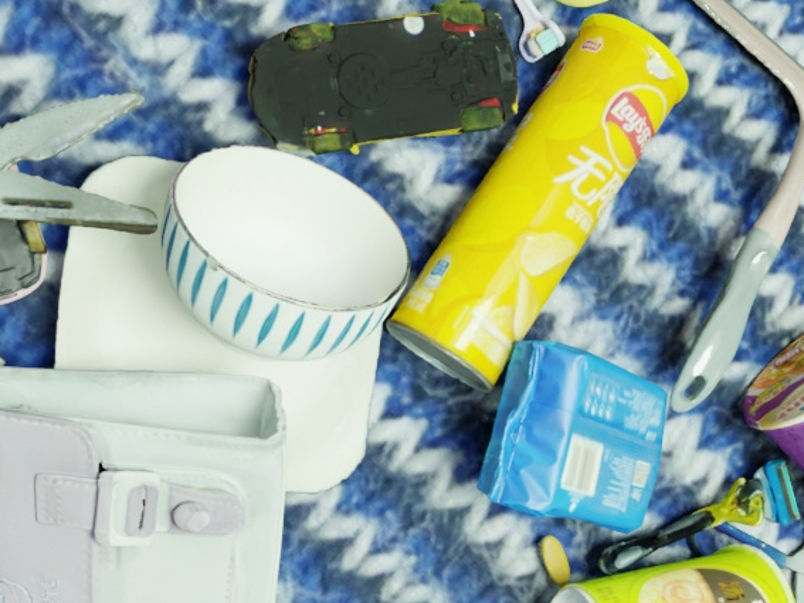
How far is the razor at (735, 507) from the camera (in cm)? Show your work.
Edge pixels: (597, 556), (799, 500)
Real span across the line of sight ≈ 13.0 cm
Span in pixels = √((799 - 597)² + (556 - 500)²) = 210 px
Focal length ≈ 1300 px
Depth = focal length × real span / span in pixels = 1300 × 13.0 / 210 = 80.5 cm
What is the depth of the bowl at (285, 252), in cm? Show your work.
Edge pixels: (163, 252), (407, 252)
Real span across the line of sight ≈ 11.8 cm
Span in pixels = 407 - 163 = 244 px
Depth = focal length × real span / span in pixels = 1300 × 11.8 / 244 = 62.9 cm
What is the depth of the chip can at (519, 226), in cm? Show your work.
Edge pixels: (648, 31), (431, 364)
Real span across the line of sight ≈ 22.3 cm
Span in pixels = √((648 - 431)² + (364 - 31)²) = 397 px
Depth = focal length × real span / span in pixels = 1300 × 22.3 / 397 = 73.0 cm
